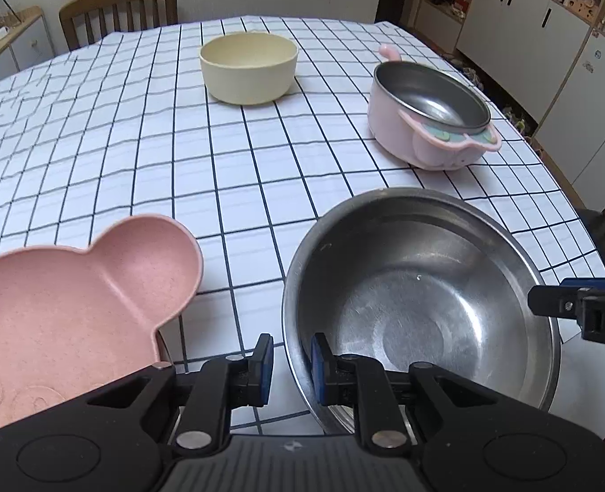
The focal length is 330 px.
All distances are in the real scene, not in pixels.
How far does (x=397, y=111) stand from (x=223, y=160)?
165 mm

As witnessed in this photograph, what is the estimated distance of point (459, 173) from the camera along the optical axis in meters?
0.33

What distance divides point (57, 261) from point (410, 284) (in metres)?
0.23

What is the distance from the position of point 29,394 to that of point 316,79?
45.1cm

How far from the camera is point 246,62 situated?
1.242 feet

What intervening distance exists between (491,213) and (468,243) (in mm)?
122

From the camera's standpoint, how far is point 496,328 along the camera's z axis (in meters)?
0.19

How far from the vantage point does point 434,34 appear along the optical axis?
89.93 inches

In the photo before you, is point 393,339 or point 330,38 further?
point 330,38

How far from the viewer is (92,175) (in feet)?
0.92

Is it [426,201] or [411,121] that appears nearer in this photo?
[426,201]

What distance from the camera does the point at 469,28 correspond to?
187.7cm

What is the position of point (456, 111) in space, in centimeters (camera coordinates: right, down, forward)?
(17.3, -15.1, 32.4)

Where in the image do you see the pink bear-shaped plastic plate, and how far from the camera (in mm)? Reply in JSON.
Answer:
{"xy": [51, 313], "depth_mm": 171}

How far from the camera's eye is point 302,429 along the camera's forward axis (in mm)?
182

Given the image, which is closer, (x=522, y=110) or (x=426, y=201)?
(x=426, y=201)

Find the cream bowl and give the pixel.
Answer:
[249, 68]

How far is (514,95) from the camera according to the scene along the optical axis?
5.691ft

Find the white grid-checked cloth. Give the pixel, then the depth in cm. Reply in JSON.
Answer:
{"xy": [118, 152], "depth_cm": 29.8}

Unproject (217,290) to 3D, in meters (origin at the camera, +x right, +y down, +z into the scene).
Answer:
(-0.060, 0.031, 0.228)
